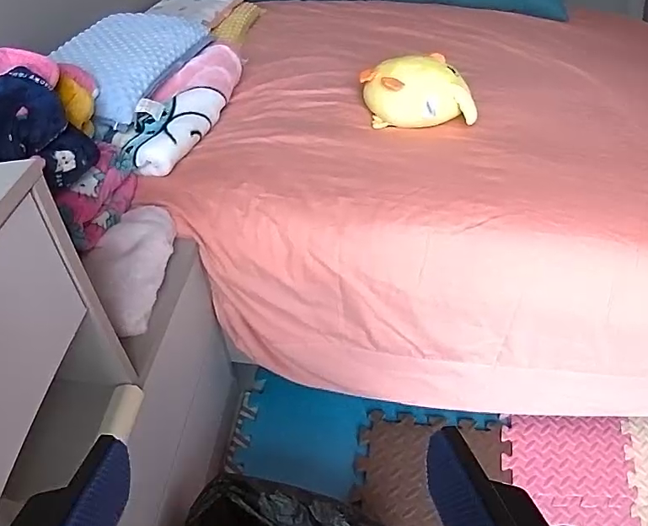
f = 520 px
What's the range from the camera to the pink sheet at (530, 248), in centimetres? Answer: About 73.8 centimetres
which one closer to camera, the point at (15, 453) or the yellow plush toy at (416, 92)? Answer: The point at (15, 453)
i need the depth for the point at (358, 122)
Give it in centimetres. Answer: About 96.2 centimetres
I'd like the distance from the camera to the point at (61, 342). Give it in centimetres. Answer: About 44.0 centimetres
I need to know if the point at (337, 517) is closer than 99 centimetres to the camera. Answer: Yes
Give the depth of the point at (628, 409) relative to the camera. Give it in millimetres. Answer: About 900 millimetres
